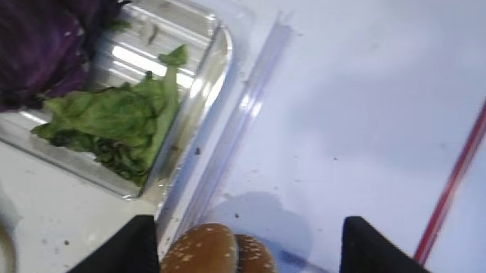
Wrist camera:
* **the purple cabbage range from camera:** 27.6 cm
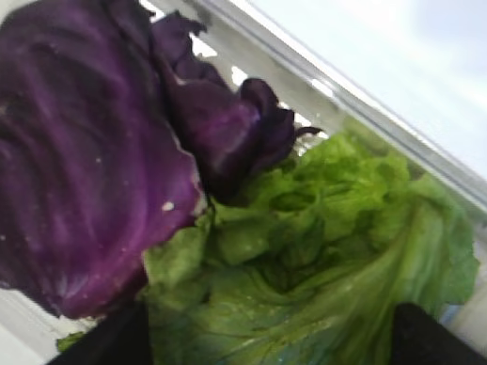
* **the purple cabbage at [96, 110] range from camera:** 12.6 cm
